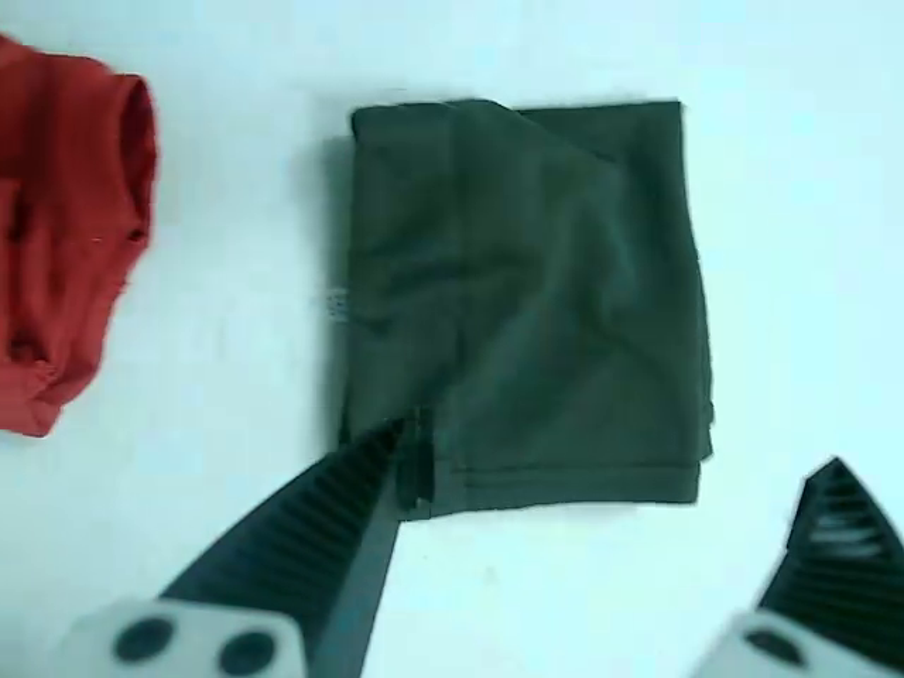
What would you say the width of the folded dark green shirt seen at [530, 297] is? Roughly 15.2 cm
